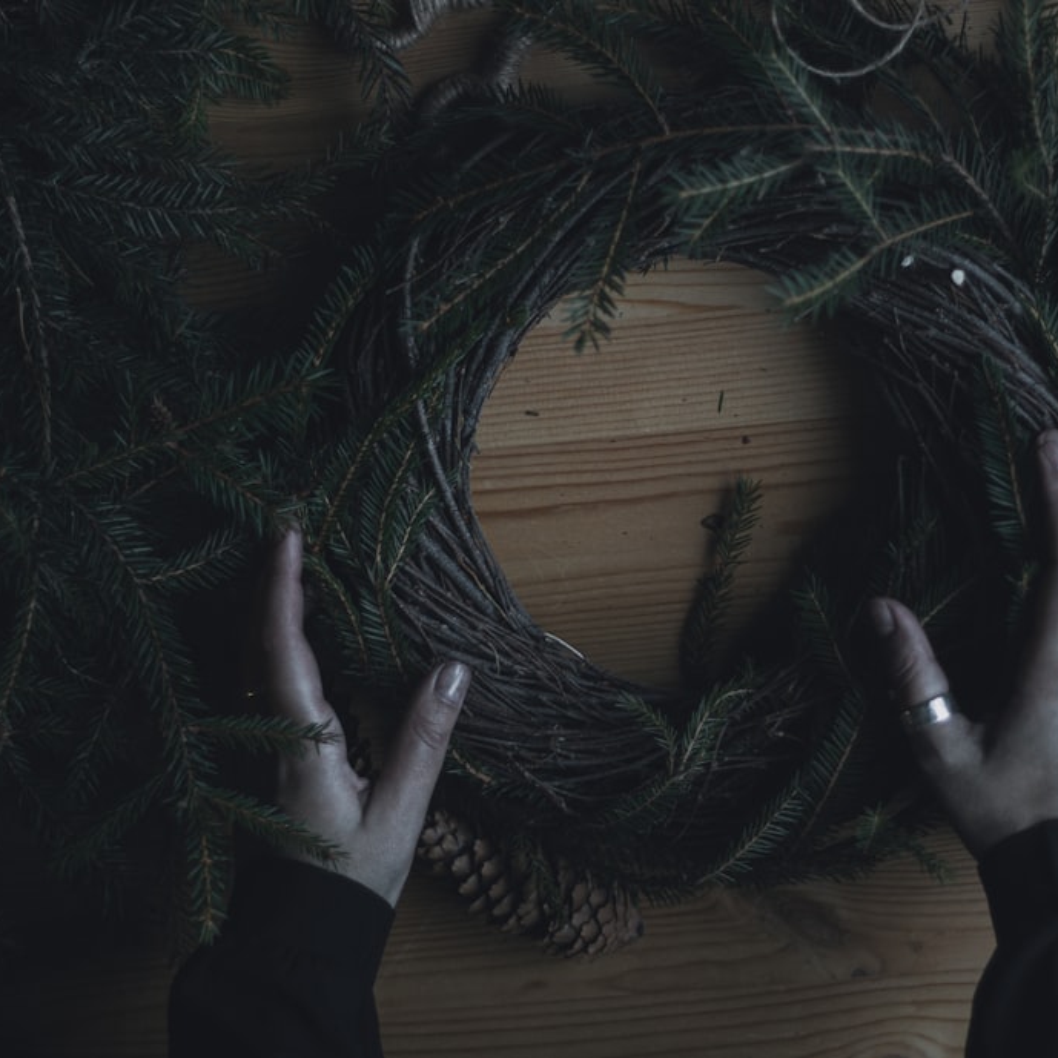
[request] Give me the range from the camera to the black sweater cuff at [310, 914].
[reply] 634 millimetres.
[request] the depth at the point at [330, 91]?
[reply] 763 millimetres.
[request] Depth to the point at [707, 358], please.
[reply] 767 millimetres.
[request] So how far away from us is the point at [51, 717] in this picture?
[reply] 623 millimetres.
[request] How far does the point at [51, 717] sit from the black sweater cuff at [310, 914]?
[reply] 140 millimetres.
